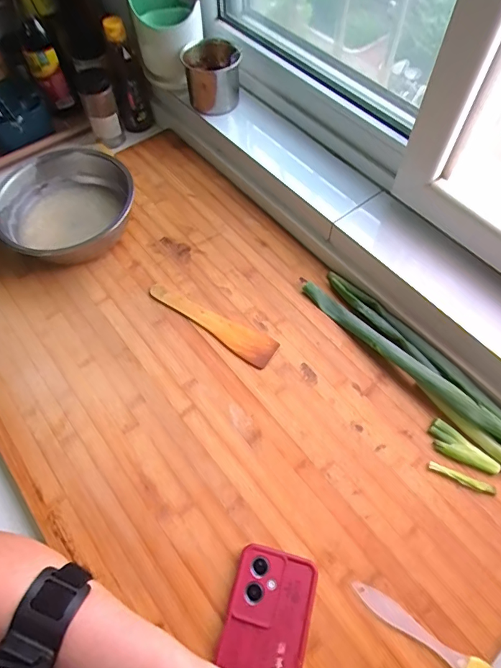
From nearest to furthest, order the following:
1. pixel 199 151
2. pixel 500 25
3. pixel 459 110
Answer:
1. pixel 500 25
2. pixel 459 110
3. pixel 199 151

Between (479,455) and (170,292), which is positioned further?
(170,292)

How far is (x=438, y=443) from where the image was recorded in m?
0.509

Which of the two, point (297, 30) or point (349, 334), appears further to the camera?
point (297, 30)

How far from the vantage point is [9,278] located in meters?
0.637

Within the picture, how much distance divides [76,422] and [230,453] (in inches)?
7.42

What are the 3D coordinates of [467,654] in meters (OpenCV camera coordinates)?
(0.201, 0.297, 0.406)

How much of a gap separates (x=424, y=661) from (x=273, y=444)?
0.244 m

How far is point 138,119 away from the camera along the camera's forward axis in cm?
75.6

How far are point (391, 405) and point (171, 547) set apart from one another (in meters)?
0.303

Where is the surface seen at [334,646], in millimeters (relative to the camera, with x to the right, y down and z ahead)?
(79, 294, 412)

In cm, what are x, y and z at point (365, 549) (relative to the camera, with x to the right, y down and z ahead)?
(12.1, 22.5, 45.7)

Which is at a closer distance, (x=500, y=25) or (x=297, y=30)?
(x=500, y=25)

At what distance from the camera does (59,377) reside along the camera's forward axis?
552mm

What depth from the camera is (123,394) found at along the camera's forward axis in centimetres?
54.0

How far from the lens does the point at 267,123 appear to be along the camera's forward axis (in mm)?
806

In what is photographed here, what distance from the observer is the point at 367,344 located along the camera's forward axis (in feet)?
1.908

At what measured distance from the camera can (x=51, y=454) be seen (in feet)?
1.676

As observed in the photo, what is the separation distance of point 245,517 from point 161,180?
0.526 meters

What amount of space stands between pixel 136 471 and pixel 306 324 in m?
0.284

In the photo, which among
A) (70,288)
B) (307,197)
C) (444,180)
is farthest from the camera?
(307,197)

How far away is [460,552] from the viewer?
1.491ft

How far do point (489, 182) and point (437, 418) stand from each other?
31.2 centimetres
